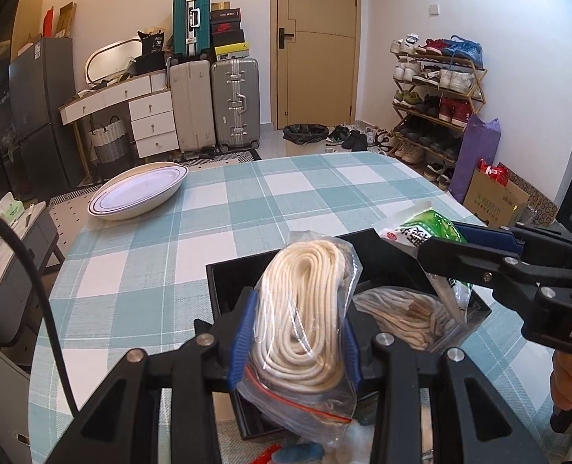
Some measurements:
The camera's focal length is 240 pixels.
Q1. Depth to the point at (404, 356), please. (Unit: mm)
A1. 66 mm

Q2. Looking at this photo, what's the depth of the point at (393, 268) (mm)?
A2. 220 mm

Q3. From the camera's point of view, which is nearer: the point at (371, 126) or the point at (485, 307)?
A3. The point at (485, 307)

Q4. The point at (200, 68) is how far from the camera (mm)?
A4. 1351 mm

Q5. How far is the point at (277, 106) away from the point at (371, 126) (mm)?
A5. 965 mm

